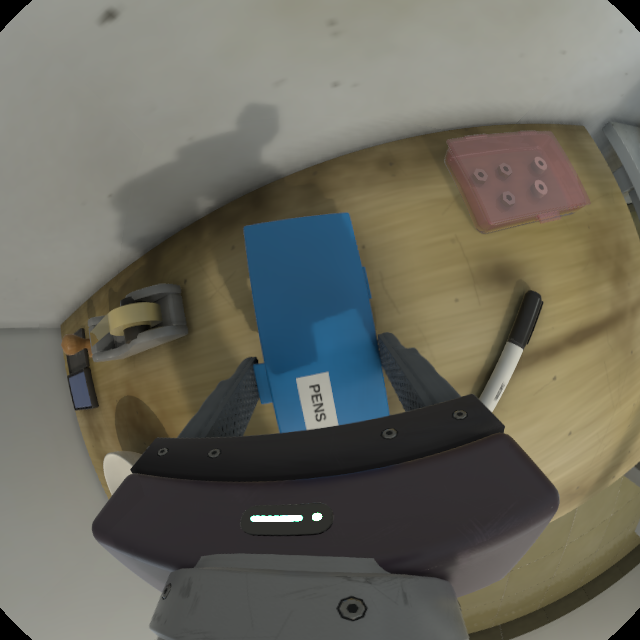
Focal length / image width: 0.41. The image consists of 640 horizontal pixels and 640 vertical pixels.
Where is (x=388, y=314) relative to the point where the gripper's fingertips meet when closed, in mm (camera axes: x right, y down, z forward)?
(58, -34, 28)

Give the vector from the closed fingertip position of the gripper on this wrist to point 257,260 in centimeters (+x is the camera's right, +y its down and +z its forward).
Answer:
(-4.2, -7.0, -1.1)

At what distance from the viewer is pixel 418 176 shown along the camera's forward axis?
0.204 metres

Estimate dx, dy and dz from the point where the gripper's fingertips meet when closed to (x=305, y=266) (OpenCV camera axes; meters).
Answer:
(-0.009, -0.066, -0.007)

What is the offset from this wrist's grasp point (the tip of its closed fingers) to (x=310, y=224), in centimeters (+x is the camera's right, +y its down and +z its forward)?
(-0.6, -9.9, -0.4)

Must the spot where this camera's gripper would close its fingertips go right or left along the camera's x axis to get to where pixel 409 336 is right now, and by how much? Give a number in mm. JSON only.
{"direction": "right", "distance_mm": 75}

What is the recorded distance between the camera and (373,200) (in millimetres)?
214

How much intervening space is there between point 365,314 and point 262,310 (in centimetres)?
7.1

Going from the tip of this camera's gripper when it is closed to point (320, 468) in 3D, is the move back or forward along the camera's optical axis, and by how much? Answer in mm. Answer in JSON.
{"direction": "back", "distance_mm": 128}

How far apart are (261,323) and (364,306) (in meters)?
0.072

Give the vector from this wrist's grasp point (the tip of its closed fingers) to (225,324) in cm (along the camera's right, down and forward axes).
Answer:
(-9.4, -2.5, 6.6)

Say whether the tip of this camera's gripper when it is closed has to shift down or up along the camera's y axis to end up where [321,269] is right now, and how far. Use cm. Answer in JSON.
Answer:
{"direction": "up", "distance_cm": 6.4}

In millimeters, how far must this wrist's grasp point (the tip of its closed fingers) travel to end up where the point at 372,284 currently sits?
81

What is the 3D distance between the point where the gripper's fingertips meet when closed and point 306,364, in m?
0.015

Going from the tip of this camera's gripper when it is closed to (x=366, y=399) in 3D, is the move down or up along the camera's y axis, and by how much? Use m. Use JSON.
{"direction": "down", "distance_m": 0.026}

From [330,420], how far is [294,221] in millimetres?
143

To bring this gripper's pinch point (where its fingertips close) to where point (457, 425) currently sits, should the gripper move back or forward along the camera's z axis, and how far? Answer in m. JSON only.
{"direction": "back", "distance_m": 0.126}

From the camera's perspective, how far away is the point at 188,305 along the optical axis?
262 millimetres

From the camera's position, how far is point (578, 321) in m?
0.162

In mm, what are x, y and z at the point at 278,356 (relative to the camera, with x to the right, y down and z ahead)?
(-27, 24, 169)
